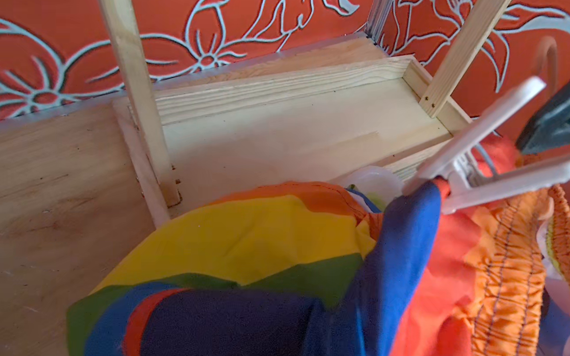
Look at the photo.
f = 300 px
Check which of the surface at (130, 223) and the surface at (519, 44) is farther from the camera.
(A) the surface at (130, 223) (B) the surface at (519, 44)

B

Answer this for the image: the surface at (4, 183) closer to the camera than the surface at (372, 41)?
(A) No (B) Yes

B

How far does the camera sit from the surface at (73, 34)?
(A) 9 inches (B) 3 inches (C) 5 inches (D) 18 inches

D

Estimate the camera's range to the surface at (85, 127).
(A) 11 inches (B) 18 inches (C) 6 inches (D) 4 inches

B

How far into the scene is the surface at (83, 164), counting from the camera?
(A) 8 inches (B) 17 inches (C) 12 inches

B

